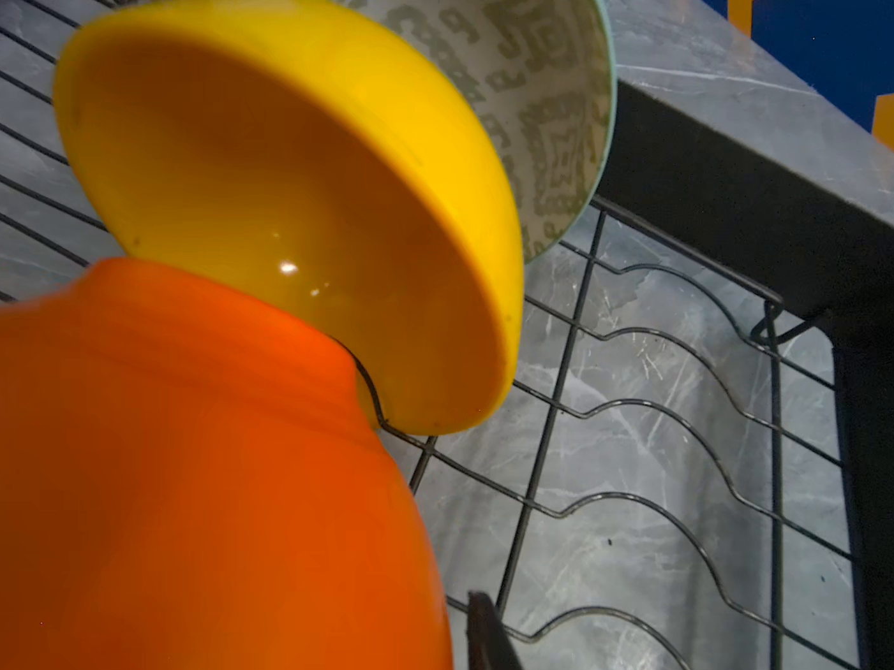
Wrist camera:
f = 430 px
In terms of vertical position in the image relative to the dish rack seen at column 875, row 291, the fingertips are further down.
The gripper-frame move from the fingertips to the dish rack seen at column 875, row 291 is 195 mm right, 34 mm up and 125 mm forward.
